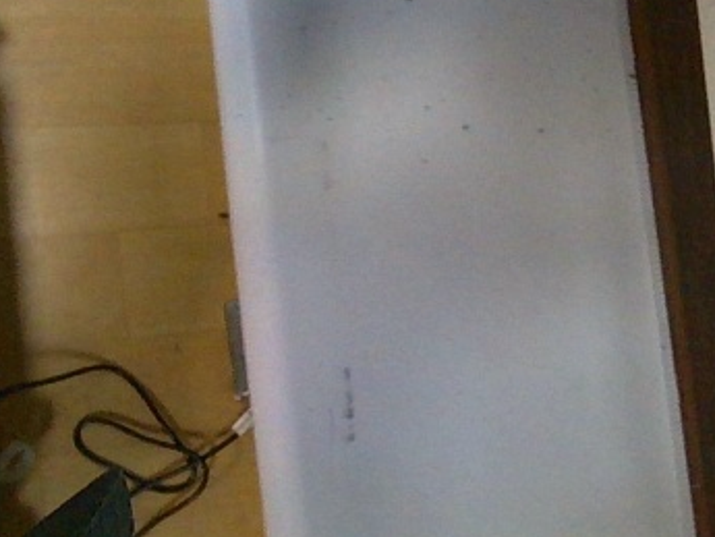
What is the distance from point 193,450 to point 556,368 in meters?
0.770

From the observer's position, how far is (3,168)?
940mm

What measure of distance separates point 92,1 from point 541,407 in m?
0.883

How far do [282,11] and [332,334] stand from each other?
0.094 metres

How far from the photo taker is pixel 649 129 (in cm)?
25.5

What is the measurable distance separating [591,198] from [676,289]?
3.8 cm

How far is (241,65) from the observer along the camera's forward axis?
23.9 cm

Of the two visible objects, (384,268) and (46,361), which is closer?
(384,268)

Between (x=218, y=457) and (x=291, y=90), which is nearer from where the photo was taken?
(x=291, y=90)

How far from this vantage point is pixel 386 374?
238mm

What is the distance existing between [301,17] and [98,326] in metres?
0.774

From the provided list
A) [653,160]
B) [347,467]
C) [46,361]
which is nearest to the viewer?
[347,467]

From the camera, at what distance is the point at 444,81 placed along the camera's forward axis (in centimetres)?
24.9

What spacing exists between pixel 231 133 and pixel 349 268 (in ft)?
0.168

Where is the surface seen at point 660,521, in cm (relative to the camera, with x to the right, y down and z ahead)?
(9.5, 8.0, 25.2)

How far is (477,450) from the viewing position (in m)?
0.241

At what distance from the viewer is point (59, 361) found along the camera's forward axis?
0.935m

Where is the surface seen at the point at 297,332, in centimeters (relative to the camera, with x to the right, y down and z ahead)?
(-1.7, 1.8, 23.4)

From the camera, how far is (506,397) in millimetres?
245

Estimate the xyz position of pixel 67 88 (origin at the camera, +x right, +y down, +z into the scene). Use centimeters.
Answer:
(-33.0, -20.5, 96.3)

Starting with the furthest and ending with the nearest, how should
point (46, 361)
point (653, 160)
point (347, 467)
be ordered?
1. point (46, 361)
2. point (653, 160)
3. point (347, 467)

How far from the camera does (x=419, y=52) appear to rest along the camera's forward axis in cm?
24.8
